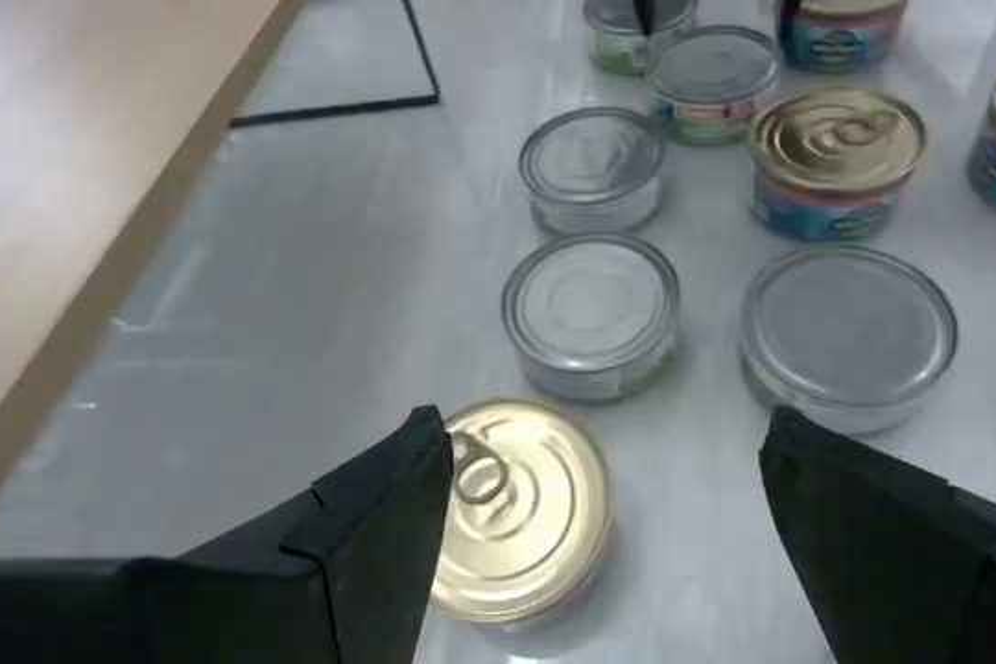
Should a person facing the camera turn left to look at the gold-topped tin at (841, 135)?
=> yes
To slide the blue-and-red-labelled can at (836, 34) toward the centre of the photo, which side of it should you push on, left or right?
=> right
Would the blue-and-red-labelled can at (836, 34) mostly fit inside a crop of the image's right half?
=> yes
With the camera held level facing south, which way from centre lies the gold-topped tin at (841, 135), east or west?
=> west
